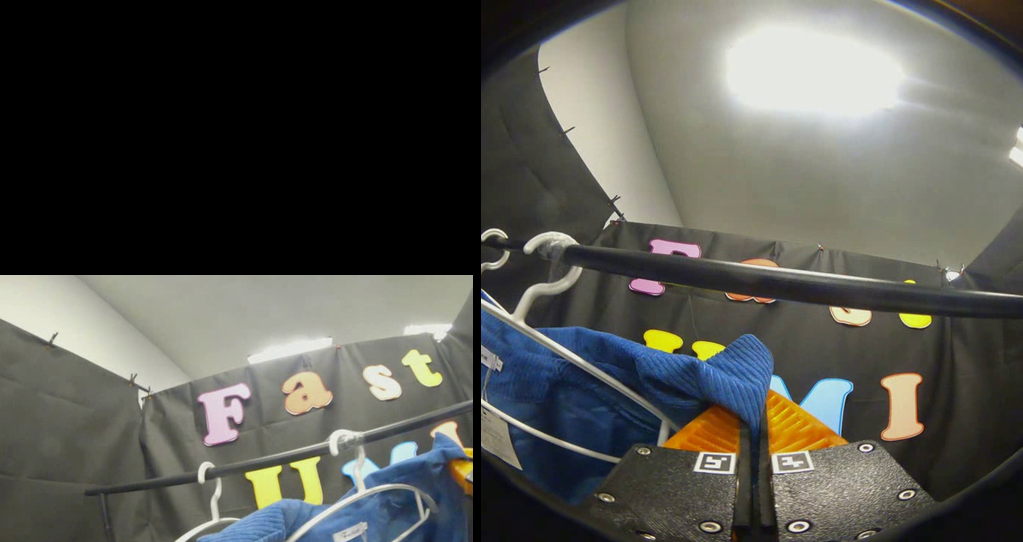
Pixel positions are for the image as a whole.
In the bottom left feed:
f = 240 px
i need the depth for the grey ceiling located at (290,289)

203.9 centimetres

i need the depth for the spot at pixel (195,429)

115.6 centimetres

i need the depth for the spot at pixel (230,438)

106.8 centimetres

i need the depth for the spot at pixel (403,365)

93.1 centimetres

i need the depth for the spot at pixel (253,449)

101.9 centimetres

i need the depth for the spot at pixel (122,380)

129.3 centimetres

